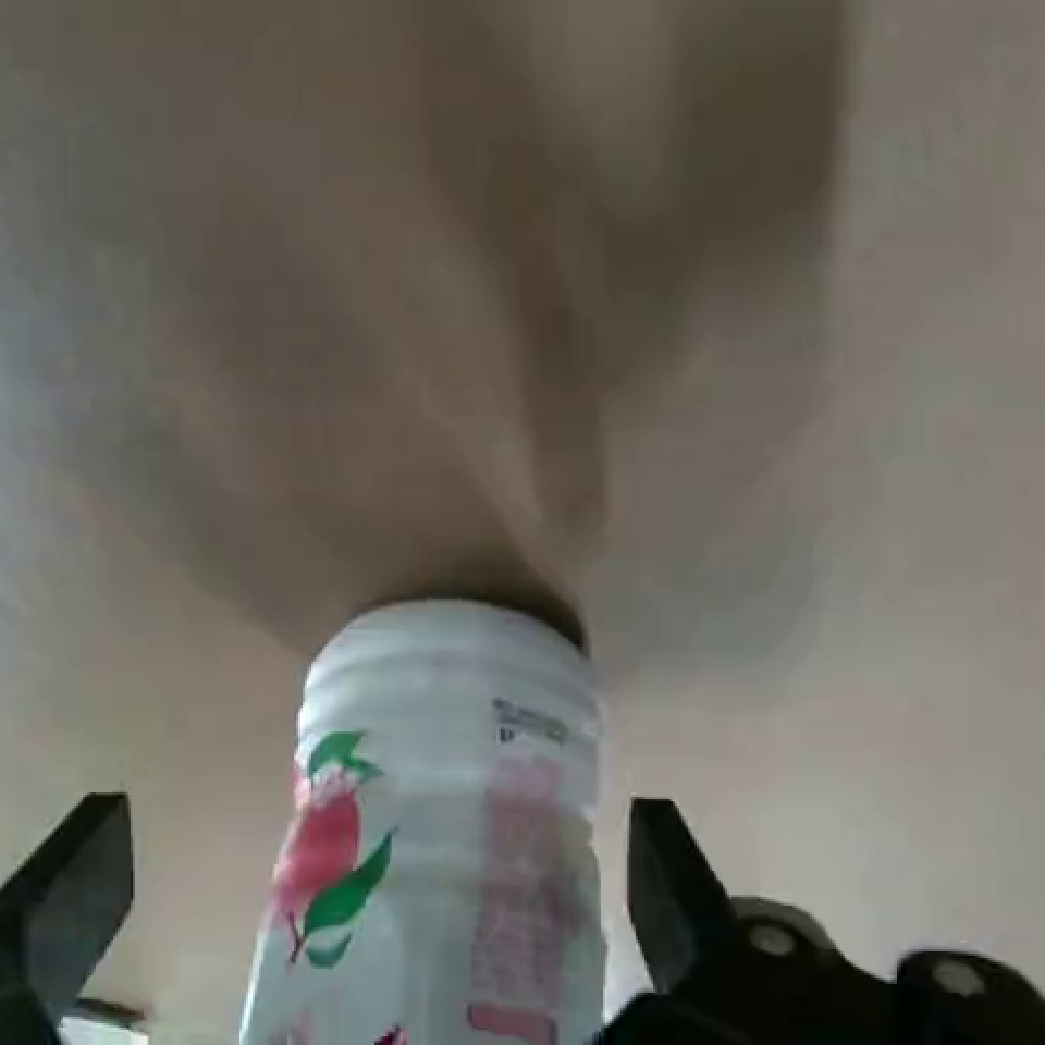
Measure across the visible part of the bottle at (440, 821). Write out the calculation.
Physical size ≈ 5.5 cm
Opposite edges: (294, 821), (591, 821)
Size in pixels = 591 − 294 = 297 px
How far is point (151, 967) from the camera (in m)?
0.531
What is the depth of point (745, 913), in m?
0.102
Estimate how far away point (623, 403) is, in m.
0.129
